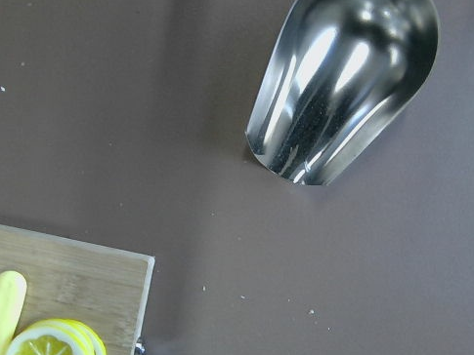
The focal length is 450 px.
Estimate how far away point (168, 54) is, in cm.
32.5
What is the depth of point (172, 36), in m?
0.325
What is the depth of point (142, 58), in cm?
32.6
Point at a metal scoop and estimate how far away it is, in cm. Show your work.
Pixel: (342, 68)
Opposite edges: (278, 37), (413, 97)
Span in pixels = √((413 - 278)² + (97 - 37)²) = 148 px
Real span ≈ 9.5 cm
Depth = focal length · real span / span in pixels = 450 · 9.5 / 148 = 28.9 cm
